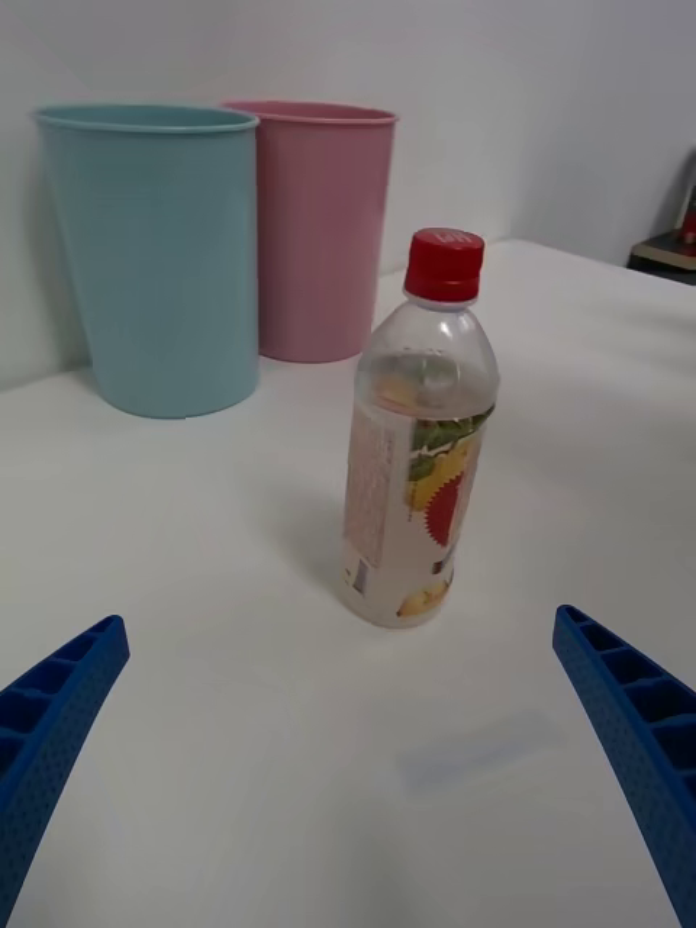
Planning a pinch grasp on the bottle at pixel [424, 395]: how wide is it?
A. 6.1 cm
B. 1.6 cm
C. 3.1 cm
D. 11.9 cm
A
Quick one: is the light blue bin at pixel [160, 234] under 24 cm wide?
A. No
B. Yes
B
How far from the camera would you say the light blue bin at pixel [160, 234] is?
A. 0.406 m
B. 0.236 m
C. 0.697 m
A
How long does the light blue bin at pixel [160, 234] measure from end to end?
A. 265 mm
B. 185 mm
A
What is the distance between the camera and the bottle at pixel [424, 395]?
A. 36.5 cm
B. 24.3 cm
B
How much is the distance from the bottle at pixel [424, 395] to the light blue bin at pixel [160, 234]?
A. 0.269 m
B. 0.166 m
A
